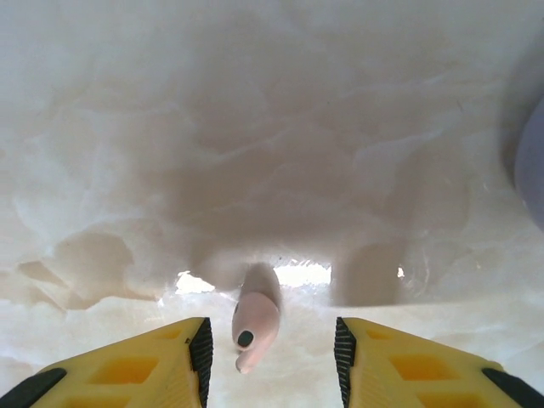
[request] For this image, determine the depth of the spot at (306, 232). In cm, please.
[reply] 9.4
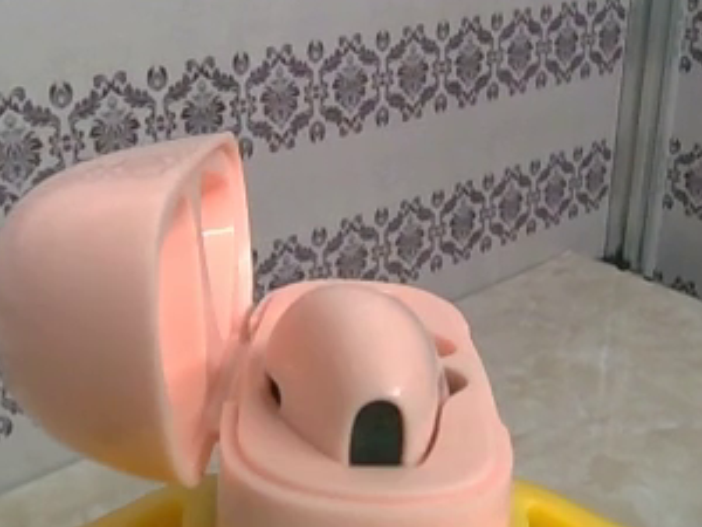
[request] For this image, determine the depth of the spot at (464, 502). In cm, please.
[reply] 5.9
